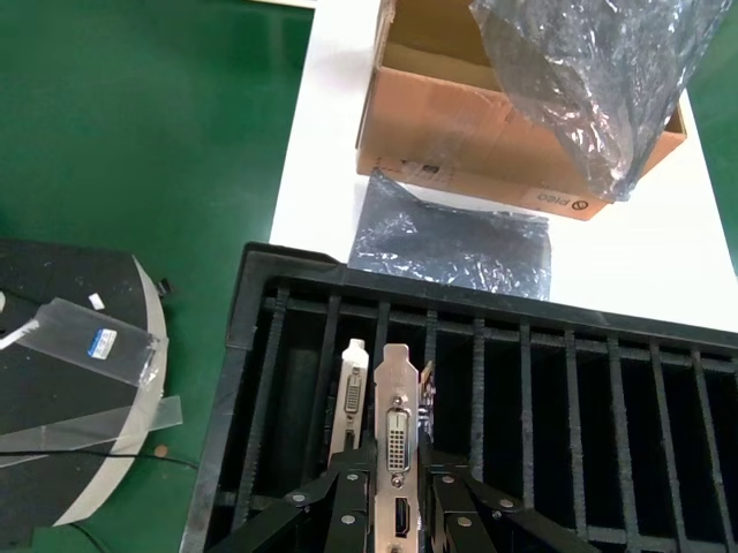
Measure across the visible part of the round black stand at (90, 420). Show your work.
True span ≈ 56.3 cm
Endpoints: (90, 249), (90, 515)
Apparent span = 515 - 249 = 266 px
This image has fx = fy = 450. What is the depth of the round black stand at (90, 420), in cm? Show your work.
Distance from the camera = focal length × true span / apparent span = 450 × 56.3 / 266 = 95.2 cm
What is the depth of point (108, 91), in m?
1.408
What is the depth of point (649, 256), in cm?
58.1
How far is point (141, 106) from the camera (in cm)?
140.8
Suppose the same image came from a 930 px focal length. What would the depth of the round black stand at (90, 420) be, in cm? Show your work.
Distance from the camera = focal length × true span / apparent span = 930 × 56.3 / 266 = 196.8 cm
